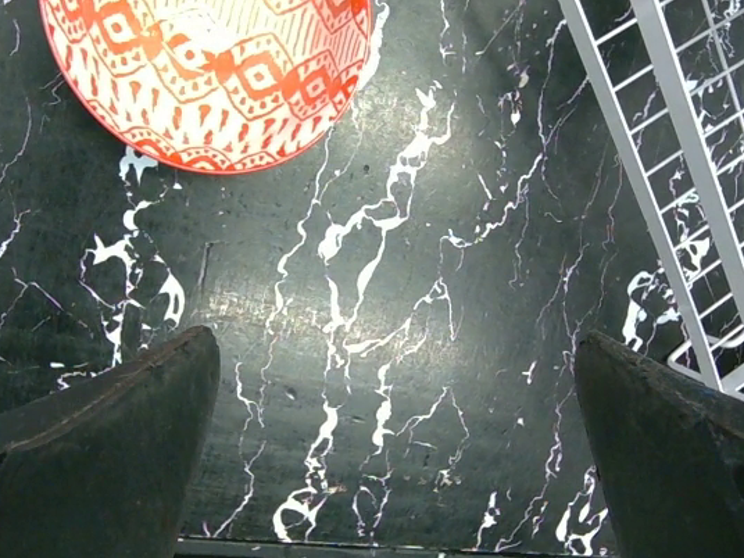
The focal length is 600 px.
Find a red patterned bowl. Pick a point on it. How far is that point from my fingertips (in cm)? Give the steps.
Where the fingertips would meet: at (394, 341), depth ≈ 14.9 cm
Red patterned bowl: at (208, 21), depth ≈ 26.1 cm
Forward = object depth − fingertip depth = 26.1 − 14.9 = 11.2 cm
Right of the fingertips ≈ -8.3 cm
Down from the fingertips ≈ -12.6 cm
Distance = √(forward² + right² + down²) = √(11.2² + (-8.3)² + (-12.6)²) = 18.8 cm
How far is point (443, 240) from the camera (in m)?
0.36
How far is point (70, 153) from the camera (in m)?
0.28
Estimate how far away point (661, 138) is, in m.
0.39
